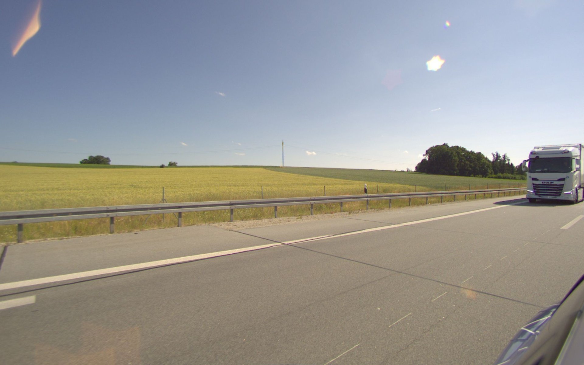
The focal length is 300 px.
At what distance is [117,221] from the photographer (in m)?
10.8

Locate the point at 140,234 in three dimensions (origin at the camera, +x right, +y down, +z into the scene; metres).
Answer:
(-4.02, 1.45, 8.20)

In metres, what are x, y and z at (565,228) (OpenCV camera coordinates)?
(8.52, 1.48, 9.26)

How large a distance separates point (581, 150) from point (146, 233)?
2633cm

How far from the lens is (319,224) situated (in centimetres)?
1000

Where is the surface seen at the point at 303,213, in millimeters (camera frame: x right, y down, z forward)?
(743, 1633, 15013)

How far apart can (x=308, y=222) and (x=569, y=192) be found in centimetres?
1917

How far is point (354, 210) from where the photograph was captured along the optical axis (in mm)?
15031

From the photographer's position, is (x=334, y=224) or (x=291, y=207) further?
(x=291, y=207)

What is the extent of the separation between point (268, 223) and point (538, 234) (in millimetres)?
7882

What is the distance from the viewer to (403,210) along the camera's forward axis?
14.3m

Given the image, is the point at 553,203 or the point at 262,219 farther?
the point at 553,203

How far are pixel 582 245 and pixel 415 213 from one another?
21.3 ft

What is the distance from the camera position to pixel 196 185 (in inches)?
1353

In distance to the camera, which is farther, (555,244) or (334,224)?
(334,224)

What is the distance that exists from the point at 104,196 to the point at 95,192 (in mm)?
2055

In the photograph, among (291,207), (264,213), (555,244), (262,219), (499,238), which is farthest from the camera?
(291,207)

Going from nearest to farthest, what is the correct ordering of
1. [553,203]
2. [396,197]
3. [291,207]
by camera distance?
[291,207]
[396,197]
[553,203]

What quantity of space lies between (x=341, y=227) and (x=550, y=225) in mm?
6943

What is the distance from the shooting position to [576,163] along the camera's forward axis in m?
19.2

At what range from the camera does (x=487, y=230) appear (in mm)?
8888

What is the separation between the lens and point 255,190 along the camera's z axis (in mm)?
30723

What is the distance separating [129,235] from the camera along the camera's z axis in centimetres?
805
